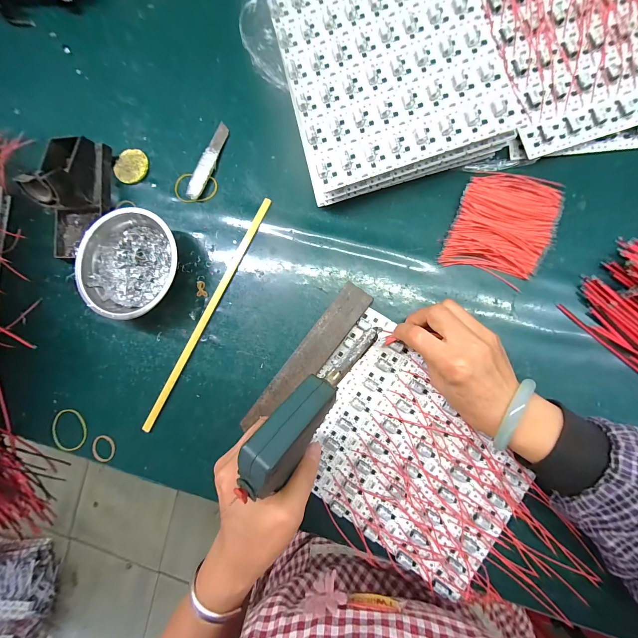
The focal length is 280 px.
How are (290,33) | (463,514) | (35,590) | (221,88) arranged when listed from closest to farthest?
(463,514)
(290,33)
(221,88)
(35,590)

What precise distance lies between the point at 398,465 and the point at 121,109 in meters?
0.578

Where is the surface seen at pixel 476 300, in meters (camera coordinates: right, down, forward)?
(0.171, -0.020, 0.306)

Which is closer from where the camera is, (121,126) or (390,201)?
(390,201)

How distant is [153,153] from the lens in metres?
0.379

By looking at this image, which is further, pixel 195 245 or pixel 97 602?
pixel 97 602

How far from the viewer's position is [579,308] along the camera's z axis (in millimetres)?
291

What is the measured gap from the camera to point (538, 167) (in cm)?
31.1

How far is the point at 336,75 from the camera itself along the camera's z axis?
11.90 inches

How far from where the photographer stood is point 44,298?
1.265 ft

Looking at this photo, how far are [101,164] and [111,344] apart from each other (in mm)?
233

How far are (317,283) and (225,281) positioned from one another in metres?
0.114

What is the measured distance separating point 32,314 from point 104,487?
1.167m

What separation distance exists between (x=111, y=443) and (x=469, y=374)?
41.5 cm

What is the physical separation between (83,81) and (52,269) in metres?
0.274

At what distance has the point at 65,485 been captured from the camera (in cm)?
110.1

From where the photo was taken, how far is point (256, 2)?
33.7cm

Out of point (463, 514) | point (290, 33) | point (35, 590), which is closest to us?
point (463, 514)

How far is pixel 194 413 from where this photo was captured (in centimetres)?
33.8

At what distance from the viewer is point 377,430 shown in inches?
12.00

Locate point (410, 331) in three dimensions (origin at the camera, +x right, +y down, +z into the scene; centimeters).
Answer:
(8.4, 1.1, 25.6)

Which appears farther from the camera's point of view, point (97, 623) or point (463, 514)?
point (97, 623)

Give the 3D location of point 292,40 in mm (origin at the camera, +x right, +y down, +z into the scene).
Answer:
(-29, -308, 311)
